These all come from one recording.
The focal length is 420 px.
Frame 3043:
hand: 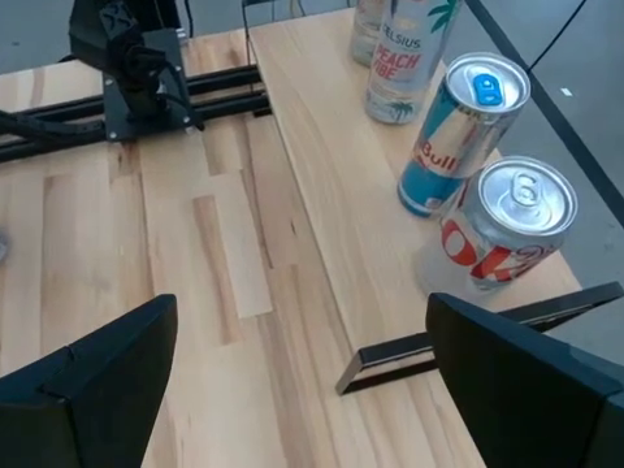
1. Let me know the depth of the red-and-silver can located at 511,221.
~25.3 cm.
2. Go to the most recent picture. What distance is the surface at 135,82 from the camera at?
~52.5 cm.
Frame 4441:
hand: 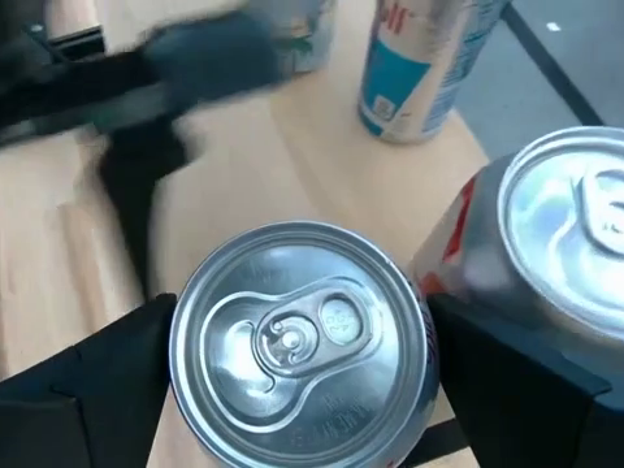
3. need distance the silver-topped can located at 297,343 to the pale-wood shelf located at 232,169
~17.3 cm.
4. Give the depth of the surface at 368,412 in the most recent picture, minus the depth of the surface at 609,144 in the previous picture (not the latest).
-158.9 cm.
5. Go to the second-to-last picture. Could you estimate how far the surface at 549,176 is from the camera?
~26.9 cm.
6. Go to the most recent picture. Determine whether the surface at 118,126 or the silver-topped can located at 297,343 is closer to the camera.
The silver-topped can located at 297,343.
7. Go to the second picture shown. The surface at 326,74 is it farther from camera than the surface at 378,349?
Yes.
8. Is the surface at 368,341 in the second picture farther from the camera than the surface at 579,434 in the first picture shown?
Yes.
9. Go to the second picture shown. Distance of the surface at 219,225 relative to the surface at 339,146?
~8.6 cm.
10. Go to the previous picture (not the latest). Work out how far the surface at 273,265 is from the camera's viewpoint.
~51.7 cm.
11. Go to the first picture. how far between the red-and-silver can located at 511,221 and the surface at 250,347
~31.4 cm.
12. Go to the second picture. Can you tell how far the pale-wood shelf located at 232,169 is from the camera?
~24.8 cm.
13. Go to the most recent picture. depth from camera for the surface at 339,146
~25.5 cm.
